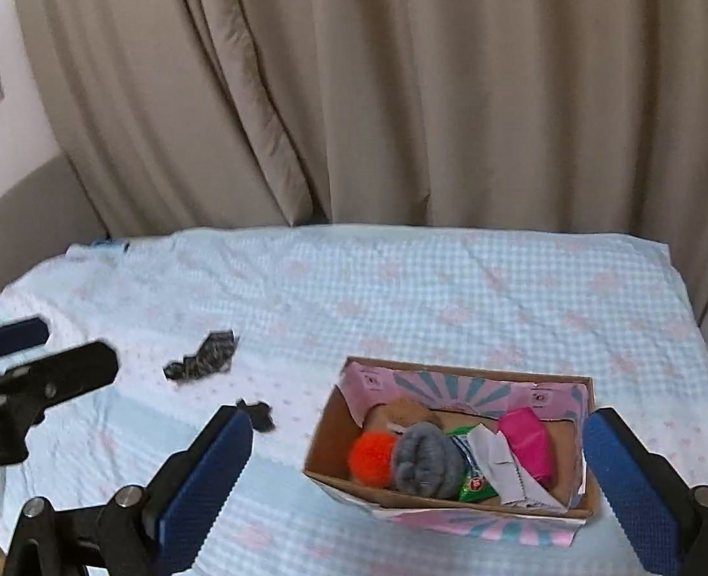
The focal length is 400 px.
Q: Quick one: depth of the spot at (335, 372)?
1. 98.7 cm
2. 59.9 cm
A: 2. 59.9 cm
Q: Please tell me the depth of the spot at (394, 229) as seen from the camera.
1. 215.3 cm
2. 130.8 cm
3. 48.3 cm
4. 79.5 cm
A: 4. 79.5 cm
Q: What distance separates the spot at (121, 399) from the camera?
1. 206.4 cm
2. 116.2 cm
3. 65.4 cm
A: 3. 65.4 cm
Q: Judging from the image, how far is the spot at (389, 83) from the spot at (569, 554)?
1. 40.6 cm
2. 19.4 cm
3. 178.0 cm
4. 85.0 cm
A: 4. 85.0 cm
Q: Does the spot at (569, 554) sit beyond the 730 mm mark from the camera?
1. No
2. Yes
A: 1. No
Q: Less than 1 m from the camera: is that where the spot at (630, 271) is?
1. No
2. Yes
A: 2. Yes
